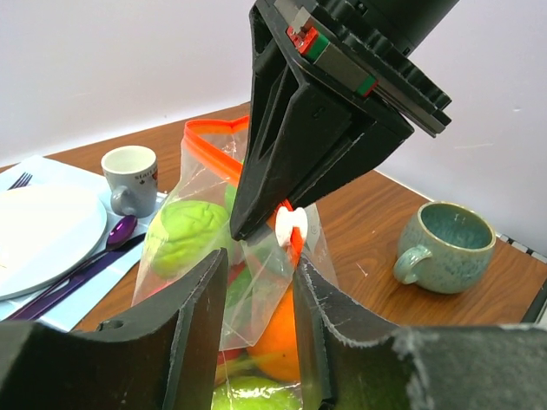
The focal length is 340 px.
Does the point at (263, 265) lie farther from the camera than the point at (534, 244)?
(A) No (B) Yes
A

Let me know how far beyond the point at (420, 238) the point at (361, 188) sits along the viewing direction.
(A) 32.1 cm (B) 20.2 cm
B

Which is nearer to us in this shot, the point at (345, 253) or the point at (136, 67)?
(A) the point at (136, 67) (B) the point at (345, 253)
B

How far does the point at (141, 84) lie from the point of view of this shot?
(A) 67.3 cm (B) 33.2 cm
A

